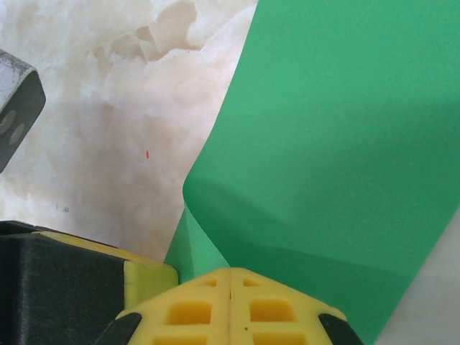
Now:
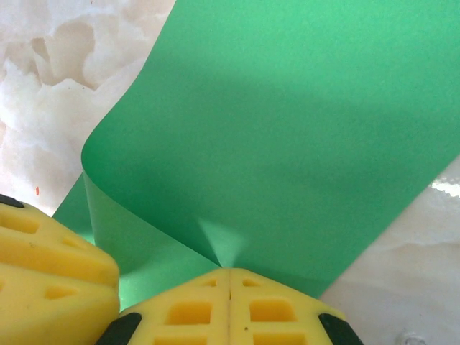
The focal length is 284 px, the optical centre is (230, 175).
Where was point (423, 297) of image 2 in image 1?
out of view
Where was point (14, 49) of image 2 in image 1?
[120, 43]
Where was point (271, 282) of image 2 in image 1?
on the gripper
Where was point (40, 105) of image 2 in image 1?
[146, 79]
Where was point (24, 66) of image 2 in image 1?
[129, 54]
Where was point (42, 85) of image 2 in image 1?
[148, 63]
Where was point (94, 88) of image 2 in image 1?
[199, 48]
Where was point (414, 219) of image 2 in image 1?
out of view
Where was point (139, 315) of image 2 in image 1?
on the gripper
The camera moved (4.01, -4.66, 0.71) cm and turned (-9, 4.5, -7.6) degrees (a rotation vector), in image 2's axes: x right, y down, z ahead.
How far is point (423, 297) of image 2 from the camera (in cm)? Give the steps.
Match in image 1: out of view, so can't triangulate
Depth ≈ 7.4 cm
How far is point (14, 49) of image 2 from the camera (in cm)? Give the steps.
Match in image 1: (120, 43)
Lens distortion: small
Without the rotation = (120, 43) rotated by (9, -4.5, 7.6) degrees = (105, -39)
Parallax in x = 105 - 14 = 91 px
Pixels from centre = 105 - 230 = -125 px
Depth = (focal length * move right - pixels from centre * move ahead) / parallax = (284 * 4.01 - (-125) * 0.71) / 91 = (1138.84 - (-88.75)) / 91 = 1227.59 / 91 = 13.5 cm
